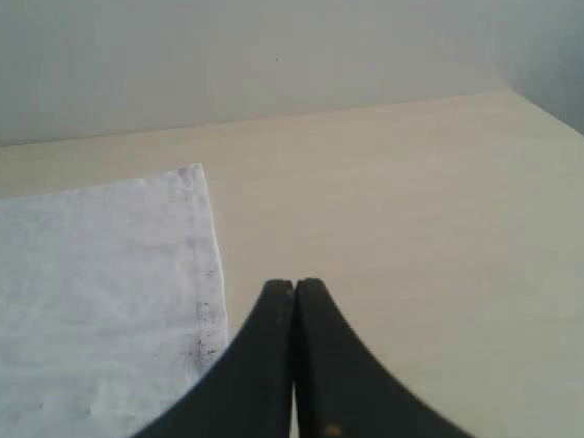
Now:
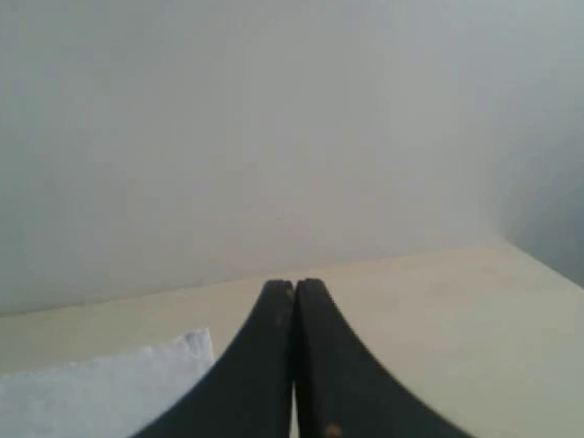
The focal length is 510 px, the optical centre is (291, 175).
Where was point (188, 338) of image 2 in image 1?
[181, 173]
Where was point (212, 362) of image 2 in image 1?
[205, 195]
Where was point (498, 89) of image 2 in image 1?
out of view
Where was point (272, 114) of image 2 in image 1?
out of view
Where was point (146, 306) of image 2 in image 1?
[138, 142]
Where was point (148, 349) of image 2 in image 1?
[141, 180]
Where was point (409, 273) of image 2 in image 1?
[409, 119]
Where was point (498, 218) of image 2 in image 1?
[509, 65]
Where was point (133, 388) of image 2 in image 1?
[126, 215]
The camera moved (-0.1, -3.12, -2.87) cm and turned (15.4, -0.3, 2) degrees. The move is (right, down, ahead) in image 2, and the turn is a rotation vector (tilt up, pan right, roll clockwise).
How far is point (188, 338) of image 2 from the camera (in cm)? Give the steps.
In image 1: (181, 173)
Lens distortion: small
Without the rotation = (181, 173) rotated by (-15.4, 0.3, -2) degrees = (182, 317)
Parallax in y = 317 − 338 = -21 px
Pixels from centre = 317 − 175 = 142 px
Depth = (focal length × move down − pixels from centre × move ahead) / parallax = (510 × (-3.12) − 142 × (-2.87)) / (-21) = (-1591.2 − (-407.54)) / (-21) = -1183.66 / (-21) = 56.4 cm
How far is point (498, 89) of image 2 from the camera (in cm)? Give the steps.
In image 1: out of view, so can't triangulate
Depth by eye ≈ 67.5 cm
